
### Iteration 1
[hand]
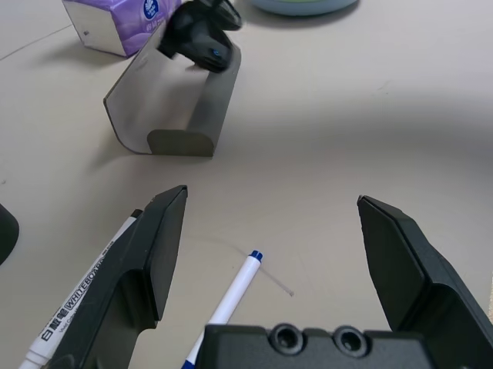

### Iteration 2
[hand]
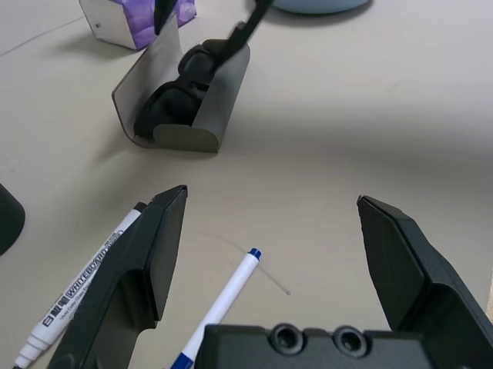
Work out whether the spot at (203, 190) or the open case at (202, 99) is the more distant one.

The open case at (202, 99).

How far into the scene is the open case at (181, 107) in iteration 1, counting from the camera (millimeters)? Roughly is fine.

About 319 millimeters.

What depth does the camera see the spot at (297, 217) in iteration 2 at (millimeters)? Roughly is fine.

About 227 millimeters.

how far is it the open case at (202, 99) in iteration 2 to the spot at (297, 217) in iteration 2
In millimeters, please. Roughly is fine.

About 151 millimeters.

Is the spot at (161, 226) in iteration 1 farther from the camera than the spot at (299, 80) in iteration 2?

No.

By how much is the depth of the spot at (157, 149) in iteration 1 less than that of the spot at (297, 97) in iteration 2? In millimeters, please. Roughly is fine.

45 millimeters.

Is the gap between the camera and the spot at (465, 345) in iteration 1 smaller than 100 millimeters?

Yes.

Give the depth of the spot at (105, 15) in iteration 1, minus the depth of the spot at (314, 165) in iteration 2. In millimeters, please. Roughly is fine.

101 millimeters.

